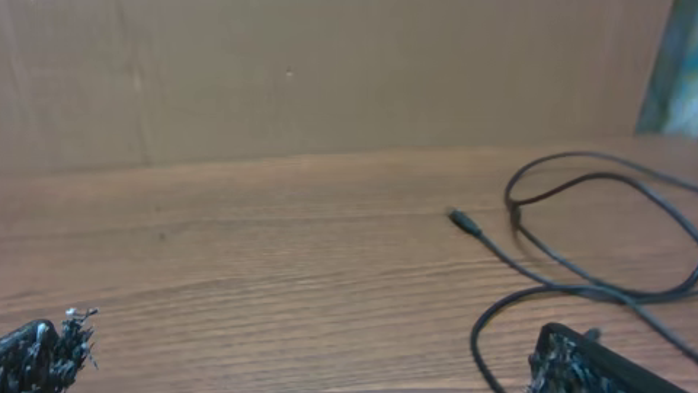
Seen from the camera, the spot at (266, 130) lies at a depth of 24.3 in.
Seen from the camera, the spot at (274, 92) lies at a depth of 23.5 in.
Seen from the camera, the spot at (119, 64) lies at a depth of 21.8 in.
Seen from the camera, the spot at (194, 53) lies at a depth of 22.1 in.
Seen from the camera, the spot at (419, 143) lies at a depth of 25.8 in.
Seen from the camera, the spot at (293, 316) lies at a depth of 14.4 in.
